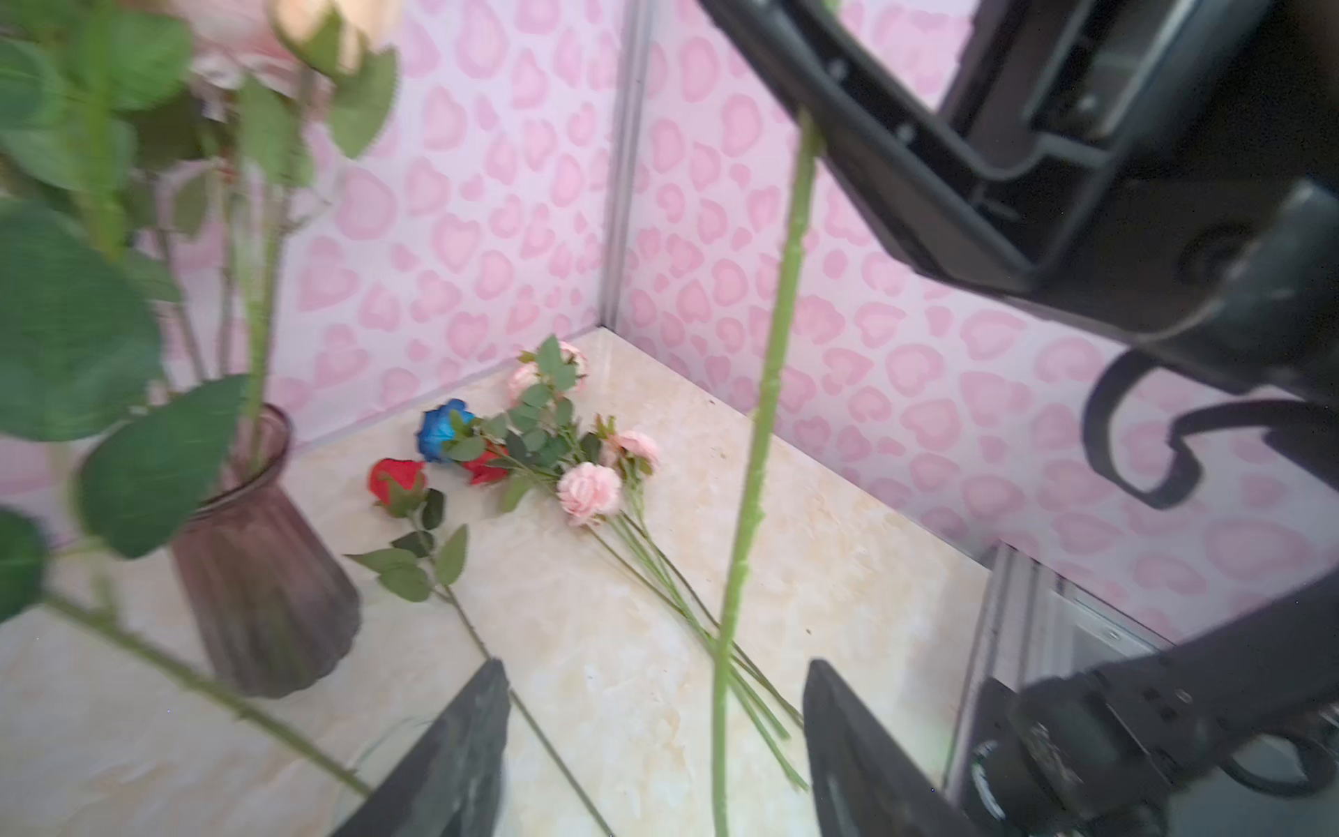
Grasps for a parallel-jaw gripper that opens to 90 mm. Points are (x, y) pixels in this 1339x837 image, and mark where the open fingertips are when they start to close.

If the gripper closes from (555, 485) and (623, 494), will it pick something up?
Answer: Yes

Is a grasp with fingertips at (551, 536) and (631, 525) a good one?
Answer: No

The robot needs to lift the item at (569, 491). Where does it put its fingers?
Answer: [[549, 497], [626, 505]]

